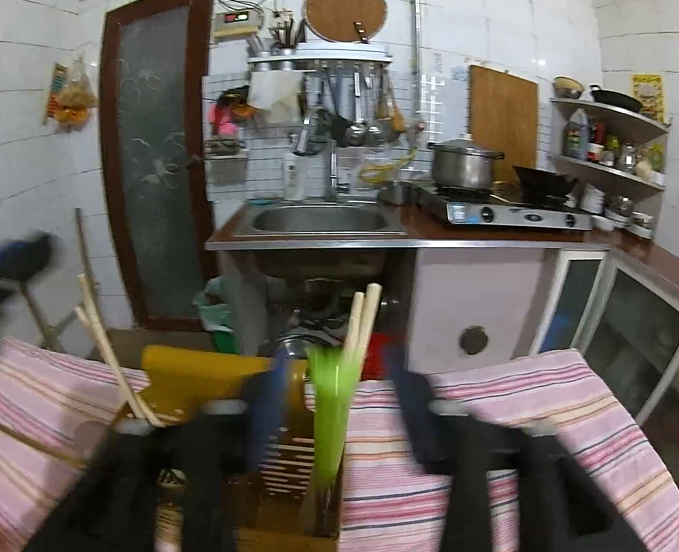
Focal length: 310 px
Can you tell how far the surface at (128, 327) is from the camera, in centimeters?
160.8 centimeters

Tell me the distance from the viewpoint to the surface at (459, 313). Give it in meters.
1.063 meters

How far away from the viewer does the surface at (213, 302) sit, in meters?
1.286 meters

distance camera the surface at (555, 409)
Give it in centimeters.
28.3 centimeters

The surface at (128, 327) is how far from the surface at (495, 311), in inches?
78.8 inches

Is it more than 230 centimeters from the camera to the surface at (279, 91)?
No

